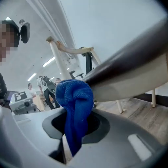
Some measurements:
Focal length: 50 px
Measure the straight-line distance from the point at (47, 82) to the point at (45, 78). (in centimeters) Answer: roughly 21.7cm
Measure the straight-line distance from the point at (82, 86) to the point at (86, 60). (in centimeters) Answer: roughly 94.7cm
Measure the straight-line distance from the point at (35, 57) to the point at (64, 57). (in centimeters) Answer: roughly 229.1cm
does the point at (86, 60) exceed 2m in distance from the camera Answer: no
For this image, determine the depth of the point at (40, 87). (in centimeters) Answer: roughly 143.0cm
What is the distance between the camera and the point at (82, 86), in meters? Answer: roughly 0.075m
